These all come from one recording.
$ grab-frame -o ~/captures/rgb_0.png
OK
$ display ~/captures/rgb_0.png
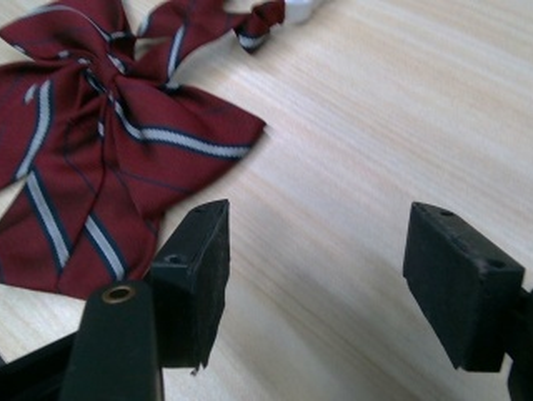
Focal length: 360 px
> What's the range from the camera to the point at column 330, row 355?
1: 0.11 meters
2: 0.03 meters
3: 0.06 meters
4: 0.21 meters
1
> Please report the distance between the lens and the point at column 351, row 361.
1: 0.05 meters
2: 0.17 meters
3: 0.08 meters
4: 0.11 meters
4
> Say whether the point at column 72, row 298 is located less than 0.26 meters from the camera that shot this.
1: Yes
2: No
1
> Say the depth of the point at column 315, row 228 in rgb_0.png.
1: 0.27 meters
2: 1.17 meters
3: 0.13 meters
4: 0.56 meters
3
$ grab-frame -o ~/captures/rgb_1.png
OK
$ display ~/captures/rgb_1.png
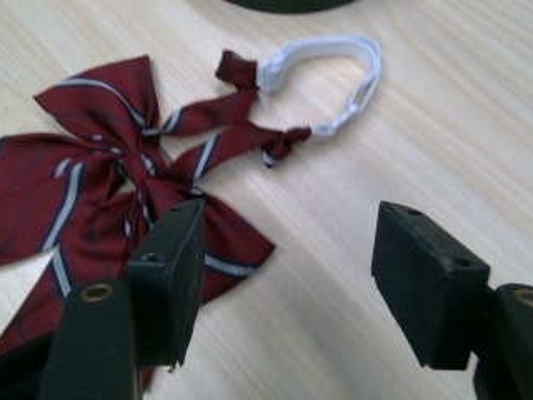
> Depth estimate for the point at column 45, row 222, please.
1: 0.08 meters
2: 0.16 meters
2
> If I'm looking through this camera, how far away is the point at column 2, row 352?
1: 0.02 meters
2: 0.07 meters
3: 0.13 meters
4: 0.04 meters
3
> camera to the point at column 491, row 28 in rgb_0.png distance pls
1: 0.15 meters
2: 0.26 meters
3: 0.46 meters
1
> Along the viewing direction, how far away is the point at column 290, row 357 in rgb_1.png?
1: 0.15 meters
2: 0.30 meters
1
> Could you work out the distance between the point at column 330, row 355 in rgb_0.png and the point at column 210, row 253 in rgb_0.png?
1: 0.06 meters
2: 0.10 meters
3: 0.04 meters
1
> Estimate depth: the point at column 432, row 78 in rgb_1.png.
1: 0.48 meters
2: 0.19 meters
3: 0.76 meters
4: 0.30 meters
2
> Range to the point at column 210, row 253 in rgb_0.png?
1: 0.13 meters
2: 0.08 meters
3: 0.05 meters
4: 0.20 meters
2
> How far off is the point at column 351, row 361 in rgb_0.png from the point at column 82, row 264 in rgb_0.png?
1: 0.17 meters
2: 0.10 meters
2
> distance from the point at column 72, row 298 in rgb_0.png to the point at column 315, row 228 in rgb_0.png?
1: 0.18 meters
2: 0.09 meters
2
